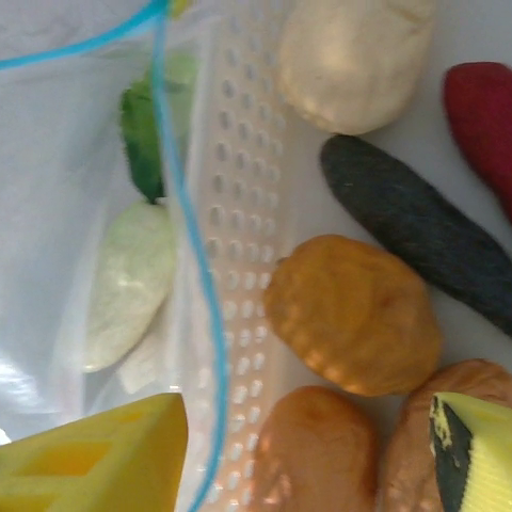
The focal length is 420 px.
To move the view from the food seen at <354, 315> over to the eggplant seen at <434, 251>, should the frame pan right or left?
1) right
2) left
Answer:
1)
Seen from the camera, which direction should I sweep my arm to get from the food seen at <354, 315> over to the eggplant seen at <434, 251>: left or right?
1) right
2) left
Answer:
1)
